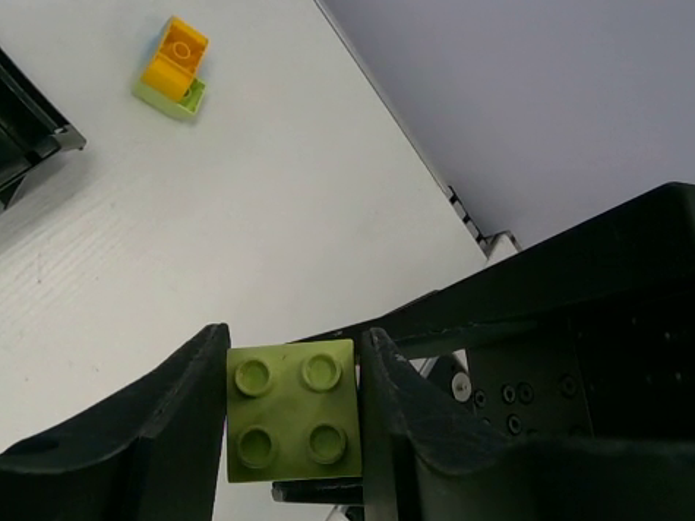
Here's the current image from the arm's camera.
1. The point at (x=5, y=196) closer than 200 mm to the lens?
No.
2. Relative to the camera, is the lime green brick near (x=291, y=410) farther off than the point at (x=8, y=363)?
No.
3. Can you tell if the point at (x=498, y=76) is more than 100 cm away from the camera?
No.
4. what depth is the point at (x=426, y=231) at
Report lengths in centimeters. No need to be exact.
62
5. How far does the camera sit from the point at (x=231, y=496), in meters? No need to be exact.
0.41
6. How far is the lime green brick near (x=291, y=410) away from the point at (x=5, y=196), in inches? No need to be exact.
11
